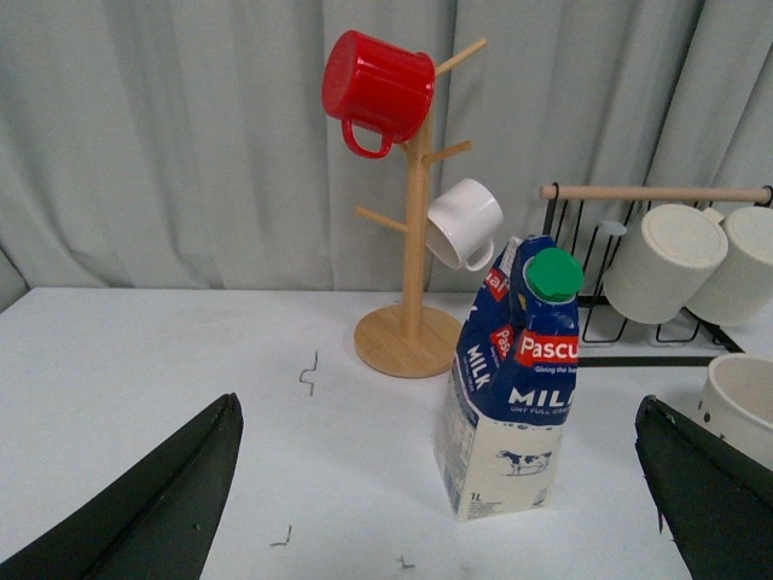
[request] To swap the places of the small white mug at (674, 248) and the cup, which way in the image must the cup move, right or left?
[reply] right
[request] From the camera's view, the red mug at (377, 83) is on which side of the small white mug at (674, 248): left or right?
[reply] left
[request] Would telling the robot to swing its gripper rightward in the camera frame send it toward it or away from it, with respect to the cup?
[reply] toward it
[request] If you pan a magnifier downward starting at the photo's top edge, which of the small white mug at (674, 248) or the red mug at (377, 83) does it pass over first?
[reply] the red mug
